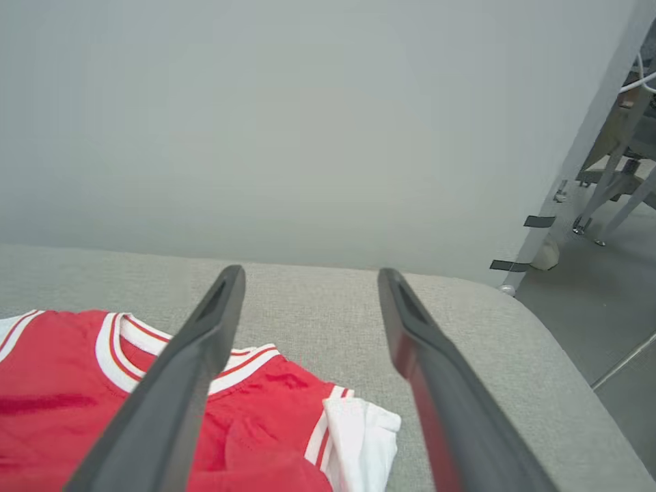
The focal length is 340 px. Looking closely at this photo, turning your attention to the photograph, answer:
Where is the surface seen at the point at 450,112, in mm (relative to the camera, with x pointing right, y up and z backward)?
(170, 186, -480)

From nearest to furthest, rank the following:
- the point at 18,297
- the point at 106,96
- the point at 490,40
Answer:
the point at 18,297 → the point at 490,40 → the point at 106,96

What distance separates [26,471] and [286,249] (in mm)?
477

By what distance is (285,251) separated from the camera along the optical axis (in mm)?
634

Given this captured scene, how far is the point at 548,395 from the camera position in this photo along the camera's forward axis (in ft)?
1.05

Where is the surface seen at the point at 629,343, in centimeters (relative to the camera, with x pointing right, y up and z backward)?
(77.4, -25.1, -90.2)

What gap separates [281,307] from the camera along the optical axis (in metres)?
0.36

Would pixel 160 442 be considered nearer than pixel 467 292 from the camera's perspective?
Yes

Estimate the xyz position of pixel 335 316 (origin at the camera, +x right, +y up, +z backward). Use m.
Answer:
(0.008, -0.076, -0.360)

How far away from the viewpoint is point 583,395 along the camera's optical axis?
33.5cm

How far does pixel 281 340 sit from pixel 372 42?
387mm

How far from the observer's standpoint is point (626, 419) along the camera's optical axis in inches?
28.34

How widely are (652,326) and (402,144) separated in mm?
977

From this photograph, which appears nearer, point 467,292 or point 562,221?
point 467,292

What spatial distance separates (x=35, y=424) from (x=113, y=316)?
0.10m

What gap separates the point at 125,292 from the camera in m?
0.35

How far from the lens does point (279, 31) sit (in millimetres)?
432

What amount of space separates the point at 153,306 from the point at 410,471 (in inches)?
10.94

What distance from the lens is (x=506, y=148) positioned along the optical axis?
505 mm

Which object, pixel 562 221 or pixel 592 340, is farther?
pixel 562 221

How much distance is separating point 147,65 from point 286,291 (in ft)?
1.28

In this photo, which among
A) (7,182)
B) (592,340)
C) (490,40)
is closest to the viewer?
(490,40)

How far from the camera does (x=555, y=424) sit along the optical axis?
0.968ft
